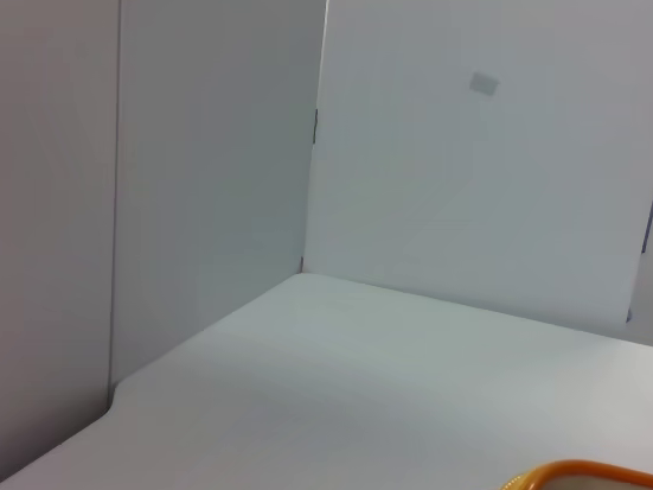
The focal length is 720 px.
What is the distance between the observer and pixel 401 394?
62.2 centimetres

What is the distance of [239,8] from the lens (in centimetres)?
67.2

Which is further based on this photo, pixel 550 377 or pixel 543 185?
pixel 543 185

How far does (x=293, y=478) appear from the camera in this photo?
48.6 cm

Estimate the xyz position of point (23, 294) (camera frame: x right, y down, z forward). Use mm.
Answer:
(-196, 32, 468)

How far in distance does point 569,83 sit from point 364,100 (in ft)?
0.759

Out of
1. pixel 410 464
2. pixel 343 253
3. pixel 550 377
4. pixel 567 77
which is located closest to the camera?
pixel 410 464

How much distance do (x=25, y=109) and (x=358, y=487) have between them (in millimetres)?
321

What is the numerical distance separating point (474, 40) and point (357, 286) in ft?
1.048

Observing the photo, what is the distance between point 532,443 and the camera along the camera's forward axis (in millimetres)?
565

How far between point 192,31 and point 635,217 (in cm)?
51.1

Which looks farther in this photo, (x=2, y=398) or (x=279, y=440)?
(x=279, y=440)

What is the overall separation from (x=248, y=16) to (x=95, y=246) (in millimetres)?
287

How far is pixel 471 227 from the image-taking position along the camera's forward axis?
0.855m

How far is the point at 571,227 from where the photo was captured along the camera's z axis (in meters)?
0.820

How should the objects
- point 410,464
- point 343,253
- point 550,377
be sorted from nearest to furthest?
point 410,464
point 550,377
point 343,253

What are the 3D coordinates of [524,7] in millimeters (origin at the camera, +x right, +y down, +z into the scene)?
(215, -258, 790)

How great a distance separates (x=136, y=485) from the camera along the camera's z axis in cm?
46.1

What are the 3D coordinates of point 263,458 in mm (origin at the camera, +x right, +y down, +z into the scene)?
(-44, 149, 506)

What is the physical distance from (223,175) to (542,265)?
38.7 centimetres

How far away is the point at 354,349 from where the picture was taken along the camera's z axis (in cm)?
70.7

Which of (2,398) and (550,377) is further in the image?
(550,377)

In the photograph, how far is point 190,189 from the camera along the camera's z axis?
0.642 meters
